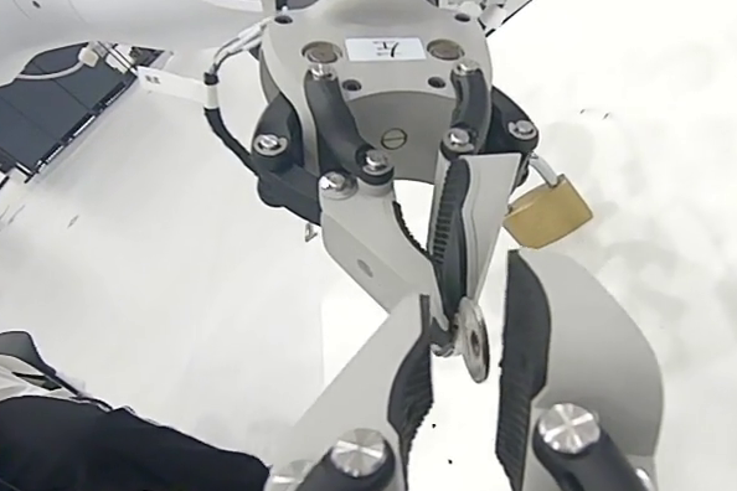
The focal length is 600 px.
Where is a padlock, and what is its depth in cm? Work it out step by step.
Position in the image: (541, 217)
Edge pixels: (513, 236), (569, 180)
Span in pixels = √((569 - 513)² + (236 - 180)²) = 79 px
Actual span ≈ 4.4 cm
Distance = focal length · actual span / span in pixels = 600 · 4.4 / 79 = 33.4 cm
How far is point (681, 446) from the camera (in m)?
0.229
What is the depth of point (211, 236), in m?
2.920
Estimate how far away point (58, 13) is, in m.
0.314
